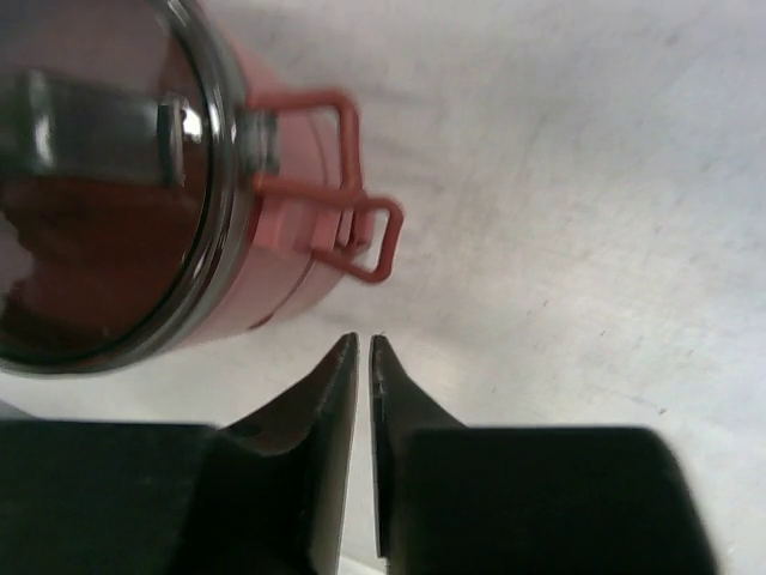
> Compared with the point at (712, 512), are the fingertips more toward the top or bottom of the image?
Top.
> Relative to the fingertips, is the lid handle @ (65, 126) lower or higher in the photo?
Higher.
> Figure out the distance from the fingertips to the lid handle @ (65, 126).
9.9 centimeters.
